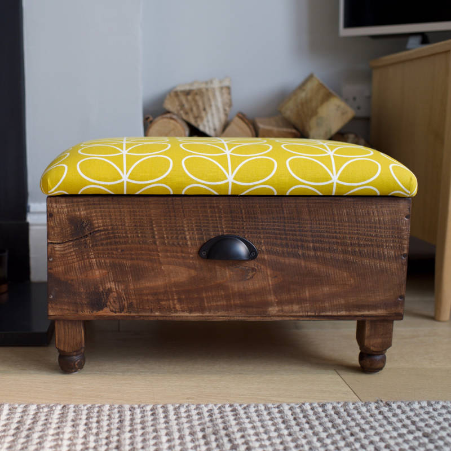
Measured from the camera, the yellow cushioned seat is 4 ft away.
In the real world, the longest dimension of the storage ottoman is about 2 ft.
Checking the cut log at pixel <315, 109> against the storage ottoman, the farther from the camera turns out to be the cut log.
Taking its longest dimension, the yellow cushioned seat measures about 2 ft.
